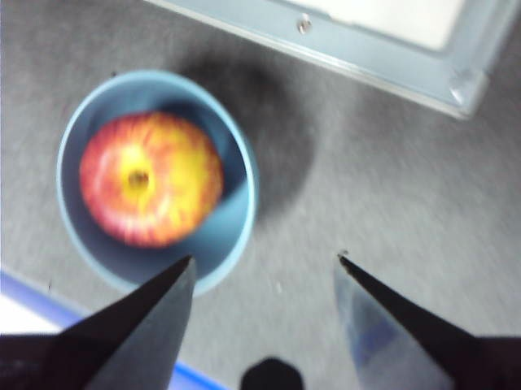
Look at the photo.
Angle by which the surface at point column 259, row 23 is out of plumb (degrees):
57°
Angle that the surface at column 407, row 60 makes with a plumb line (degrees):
60°
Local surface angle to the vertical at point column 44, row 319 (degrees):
83°
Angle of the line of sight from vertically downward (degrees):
19°
